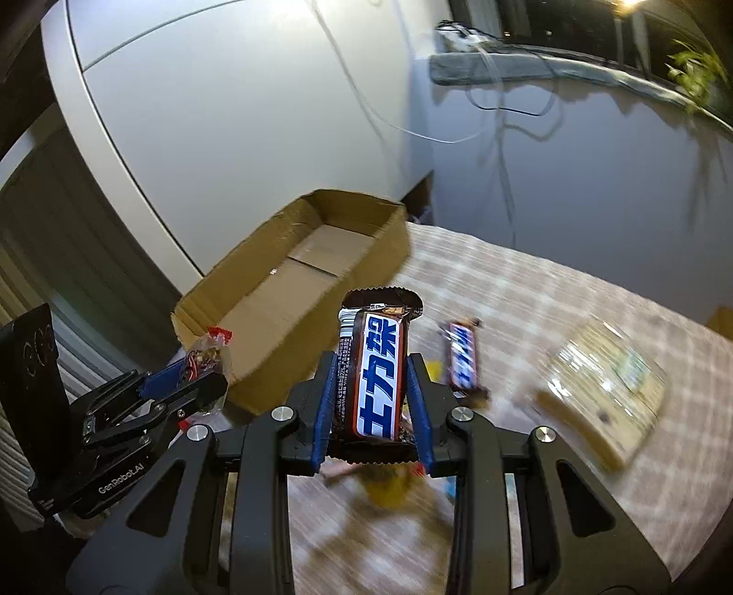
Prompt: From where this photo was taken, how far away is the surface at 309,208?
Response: approx. 39.1 centimeters

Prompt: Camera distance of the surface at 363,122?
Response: approx. 47.8 centimeters

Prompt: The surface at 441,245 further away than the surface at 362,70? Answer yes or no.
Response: no

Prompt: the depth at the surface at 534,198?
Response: approx. 57.5 centimeters

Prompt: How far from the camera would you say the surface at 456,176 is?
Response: approx. 69.2 centimeters

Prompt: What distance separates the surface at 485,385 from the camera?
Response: approx. 20.5 centimeters

